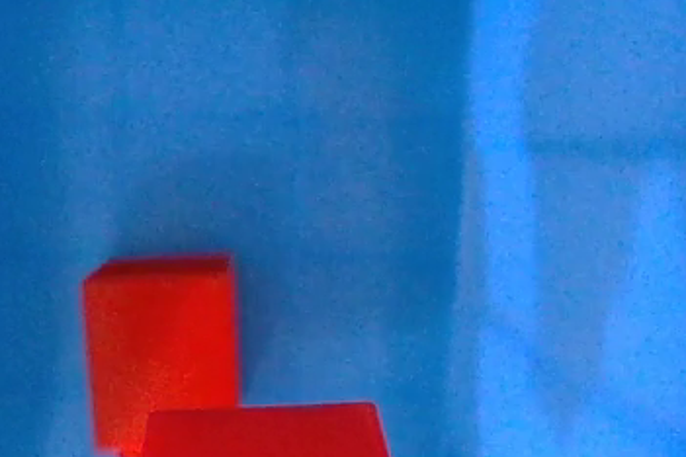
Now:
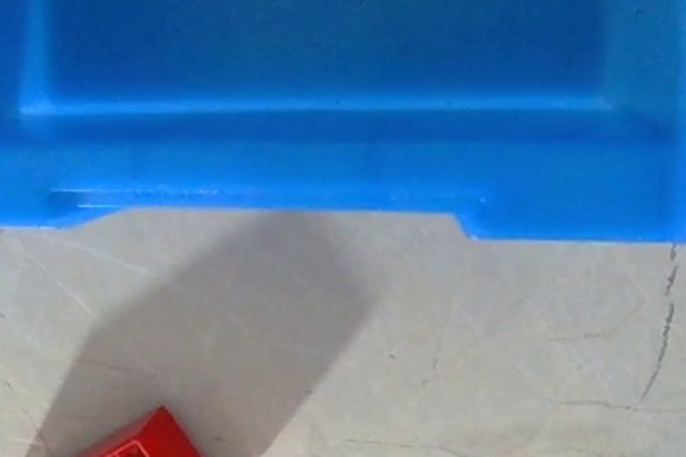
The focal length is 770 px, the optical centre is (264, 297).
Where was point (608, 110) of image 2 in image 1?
out of view
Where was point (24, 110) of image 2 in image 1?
out of view
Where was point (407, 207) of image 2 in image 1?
out of view
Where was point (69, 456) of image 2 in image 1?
out of view
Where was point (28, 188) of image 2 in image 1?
out of view
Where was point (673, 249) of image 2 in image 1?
out of view
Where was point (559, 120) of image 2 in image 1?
out of view
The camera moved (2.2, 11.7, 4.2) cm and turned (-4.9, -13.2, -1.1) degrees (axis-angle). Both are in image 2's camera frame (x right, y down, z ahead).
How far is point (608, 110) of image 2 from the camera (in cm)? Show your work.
In image 1: out of view, so can't triangulate
Depth ≈ 15.5 cm
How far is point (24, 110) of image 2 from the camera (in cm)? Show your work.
In image 1: out of view, so can't triangulate
Depth ≈ 17.8 cm
